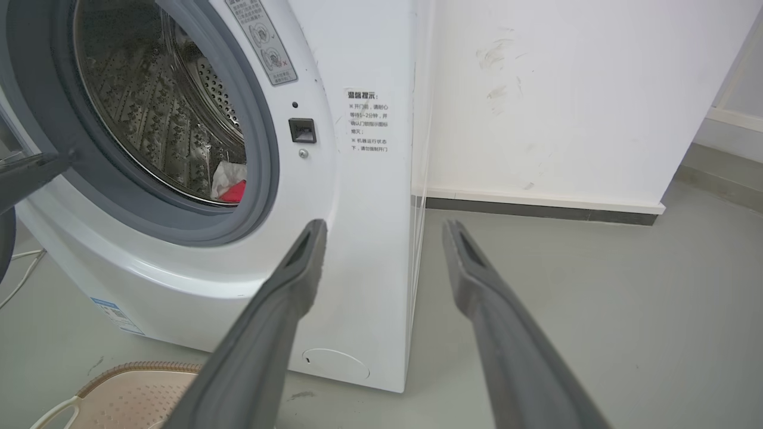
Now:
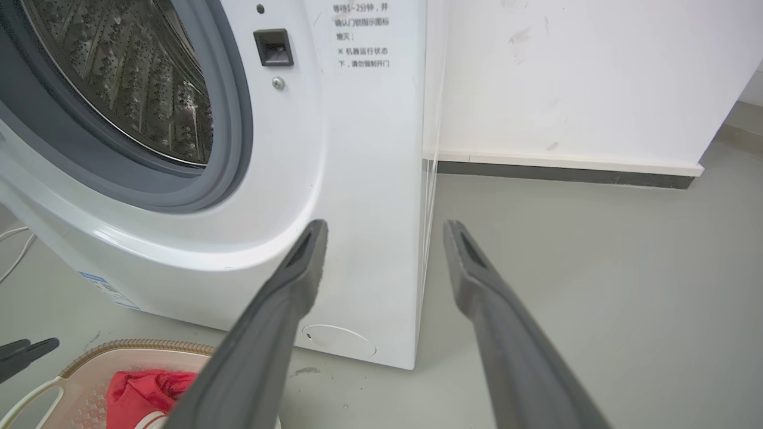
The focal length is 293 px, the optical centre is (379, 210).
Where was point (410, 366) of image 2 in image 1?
[401, 389]
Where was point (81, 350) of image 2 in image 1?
[85, 374]
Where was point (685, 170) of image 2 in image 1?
[649, 208]
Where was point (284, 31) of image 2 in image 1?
[311, 120]
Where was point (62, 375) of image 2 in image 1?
[79, 395]
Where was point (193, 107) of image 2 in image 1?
[206, 148]
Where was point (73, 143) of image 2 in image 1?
[110, 184]
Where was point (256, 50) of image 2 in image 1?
[289, 131]
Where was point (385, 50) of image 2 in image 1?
[384, 141]
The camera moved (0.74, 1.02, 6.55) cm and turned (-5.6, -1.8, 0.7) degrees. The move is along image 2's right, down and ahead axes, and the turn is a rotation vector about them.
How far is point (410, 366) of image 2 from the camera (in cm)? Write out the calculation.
In image 1: (401, 389)
Lens distortion: small
Corrected for the turn = (401, 389) rotated by (5.6, 1.8, -0.7) degrees = (411, 352)
Shift in y = 352 - 366 = -14 px
Pixels from centre = 352 - 210 = 142 px
Depth = (focal length * move down - pixels from centre * move ahead) / shift = (293 * 1.02 - 142 * 6.55) / (-14) = (298.86 - 930.1) / (-14) = -631.24 / (-14) = 45.1 cm
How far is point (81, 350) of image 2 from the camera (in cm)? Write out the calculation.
In image 1: (85, 374)
Lens distortion: too large to triangulate
Estimated depth: about 53.9 cm
